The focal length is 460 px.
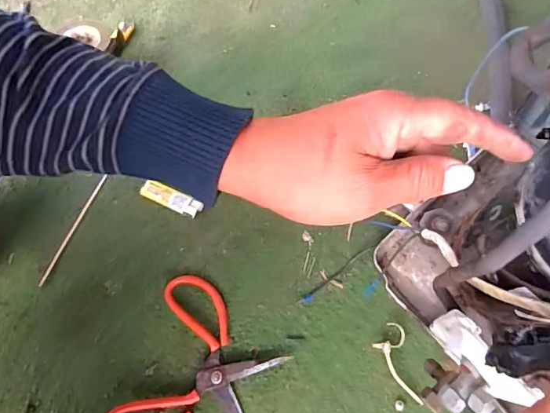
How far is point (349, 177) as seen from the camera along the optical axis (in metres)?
0.233

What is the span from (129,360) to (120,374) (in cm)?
1.6

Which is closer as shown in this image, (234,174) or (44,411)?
(234,174)

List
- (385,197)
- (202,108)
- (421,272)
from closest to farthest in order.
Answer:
(385,197) → (202,108) → (421,272)

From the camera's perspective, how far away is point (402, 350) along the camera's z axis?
538mm

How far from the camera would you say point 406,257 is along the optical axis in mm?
544

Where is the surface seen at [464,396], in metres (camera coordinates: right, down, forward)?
(0.155, 0.152, 0.371)

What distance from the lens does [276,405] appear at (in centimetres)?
53.2

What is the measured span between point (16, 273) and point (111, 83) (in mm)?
461

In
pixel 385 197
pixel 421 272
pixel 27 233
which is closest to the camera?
pixel 385 197

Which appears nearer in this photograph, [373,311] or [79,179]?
[373,311]

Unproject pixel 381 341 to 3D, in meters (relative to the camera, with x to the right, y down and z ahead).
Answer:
(0.125, 0.154, 0.534)

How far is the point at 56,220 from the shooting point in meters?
0.628

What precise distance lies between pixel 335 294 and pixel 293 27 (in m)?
0.408

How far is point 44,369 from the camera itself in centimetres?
57.9

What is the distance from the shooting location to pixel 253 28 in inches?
27.40

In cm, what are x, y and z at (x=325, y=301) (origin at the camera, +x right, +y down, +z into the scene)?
(6.3, 11.3, 56.2)

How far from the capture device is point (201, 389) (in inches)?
20.88

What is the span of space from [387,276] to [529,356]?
24.7cm

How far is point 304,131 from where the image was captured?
0.792 ft

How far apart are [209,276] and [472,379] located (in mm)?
313

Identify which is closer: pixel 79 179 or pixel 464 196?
pixel 464 196

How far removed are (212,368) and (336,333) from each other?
0.144 meters
